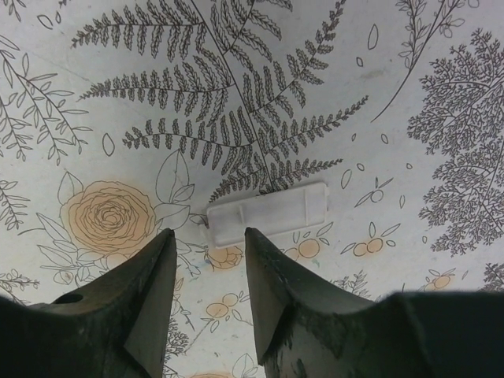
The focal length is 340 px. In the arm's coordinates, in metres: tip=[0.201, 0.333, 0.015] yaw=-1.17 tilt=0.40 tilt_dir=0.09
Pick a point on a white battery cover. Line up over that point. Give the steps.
White battery cover: pixel (267, 211)
Where the gripper would land: (207, 223)
Offset right in the image ≈ 0.027 m
Offset up in the image ≈ 0.006 m
Image right, in the arm's axes = (cos(yaw), sin(yaw)) = (cos(-1.17), sin(-1.17)) = (0.390, -0.921)
Image up, in the arm's axes = (-sin(yaw), cos(yaw)) = (0.921, 0.390)
Move = offset right × image right + offset up × image up = 0.027 × (0.390, -0.921) + 0.006 × (0.921, 0.390) = (0.016, -0.023) m
Target = tip + move = (0.201, 0.333) + (0.016, -0.023) = (0.217, 0.310) m
Length of the move = √(0.016² + (-0.023)²) = 0.028 m
Already lined up (within 0.02 m)? 0.028 ≥ 0.02, so no
